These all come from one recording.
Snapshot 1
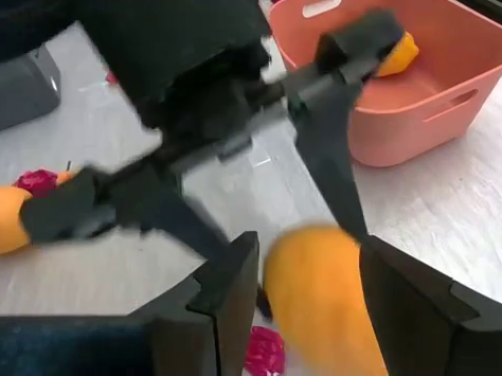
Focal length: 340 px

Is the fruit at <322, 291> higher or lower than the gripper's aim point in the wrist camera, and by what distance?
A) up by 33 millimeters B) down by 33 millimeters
B
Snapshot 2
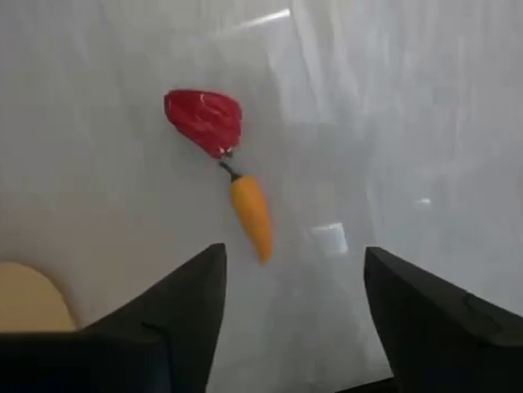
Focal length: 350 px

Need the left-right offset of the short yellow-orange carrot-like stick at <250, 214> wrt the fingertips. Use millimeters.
left by 20 millimeters
